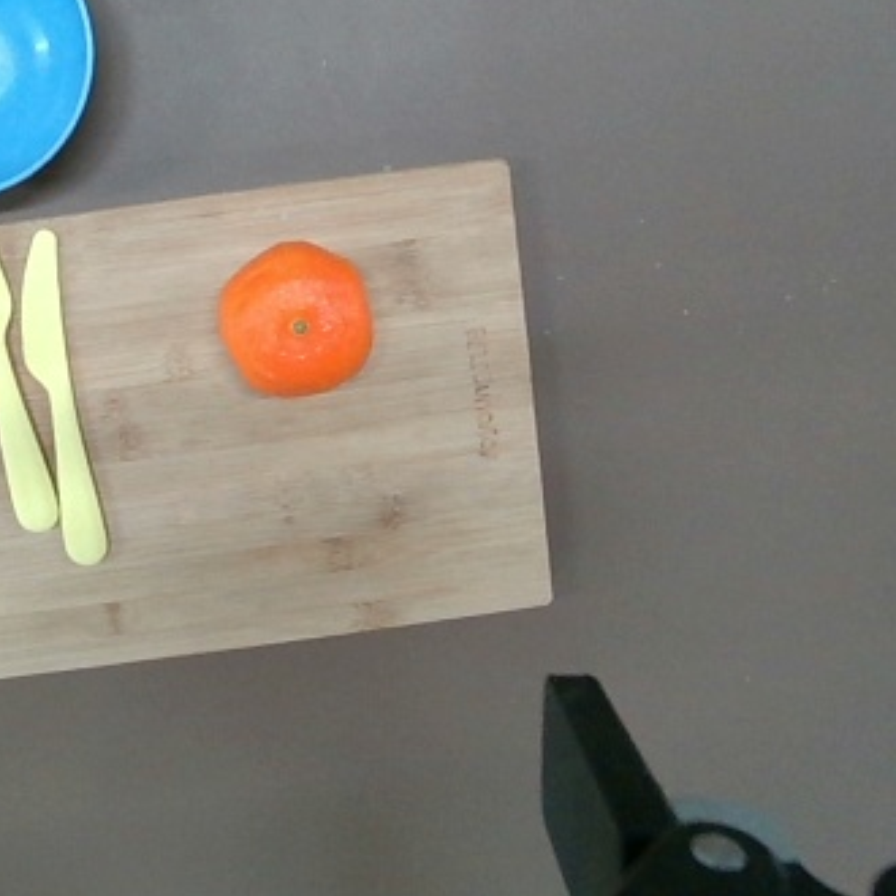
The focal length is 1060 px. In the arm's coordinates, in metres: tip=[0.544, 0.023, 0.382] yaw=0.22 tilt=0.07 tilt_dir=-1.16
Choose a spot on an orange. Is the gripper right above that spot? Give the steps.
Orange: pixel (297, 310)
Going straight down, the gripper lands at: (269, 329)
Offset right in the image ~ 0.013 m
Offset up in the image ~ 0.008 m
Image right, in the arm's axes = (cos(yaw), sin(yaw)) = (cos(0.22), sin(0.22)) = (0.976, 0.218)
Image up, in the arm's axes = (-sin(yaw), cos(yaw)) = (-0.218, 0.976)
Move = offset right * image right + offset up * image up = 0.013 * (0.976, 0.218) + 0.008 * (-0.218, 0.976) = (0.011, 0.011) m
New position = tip + move = (0.544, 0.023) + (0.011, 0.011) = (0.555, 0.034) m
Length of the move = sqrt(0.011**2 + 0.011**2) = 0.016 m
Lined up (within 0.02 m)? 0.016 < 0.02, so yes
